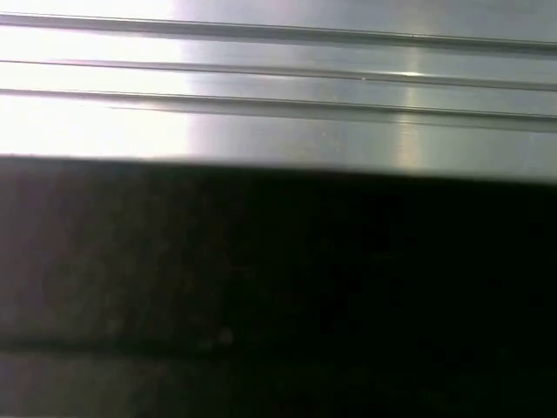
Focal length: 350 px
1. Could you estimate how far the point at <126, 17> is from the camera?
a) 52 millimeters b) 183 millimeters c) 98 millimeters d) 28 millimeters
b) 183 millimeters
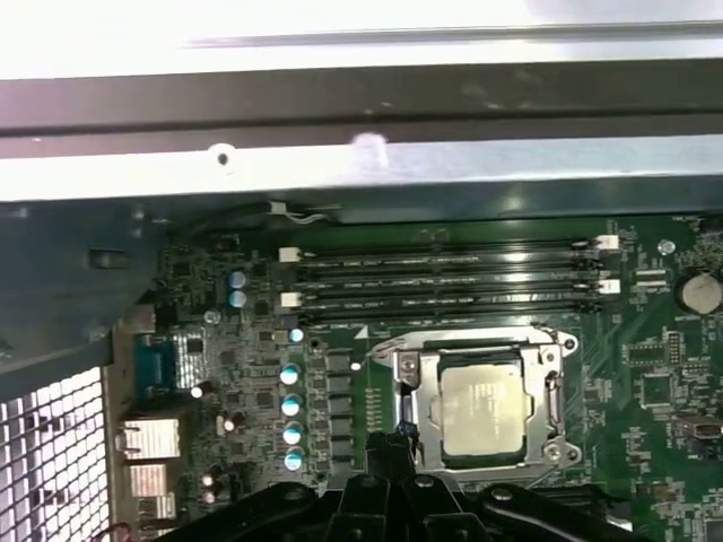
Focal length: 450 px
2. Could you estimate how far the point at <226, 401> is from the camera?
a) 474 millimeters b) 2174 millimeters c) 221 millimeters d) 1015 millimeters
c) 221 millimeters
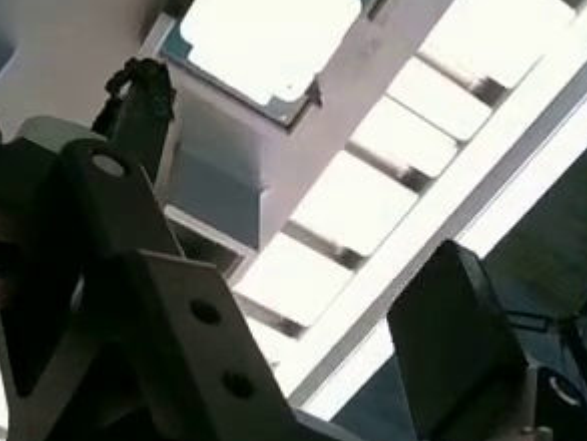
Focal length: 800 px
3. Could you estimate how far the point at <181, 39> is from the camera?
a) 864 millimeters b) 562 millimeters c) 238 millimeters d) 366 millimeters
c) 238 millimeters
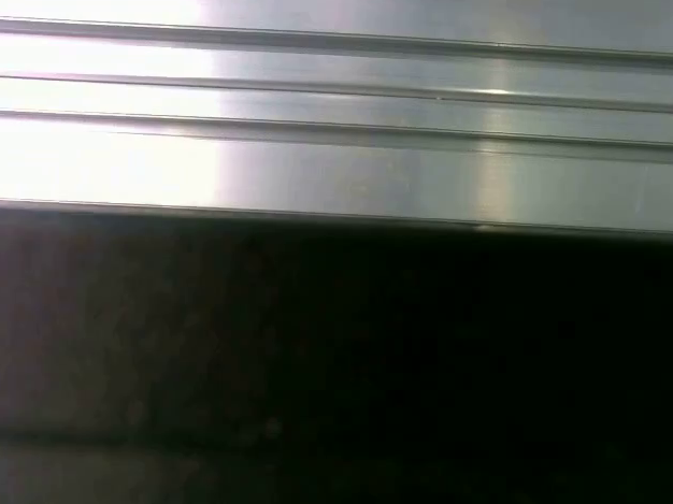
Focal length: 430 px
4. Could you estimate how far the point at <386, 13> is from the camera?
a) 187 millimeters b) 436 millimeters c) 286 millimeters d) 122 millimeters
a) 187 millimeters
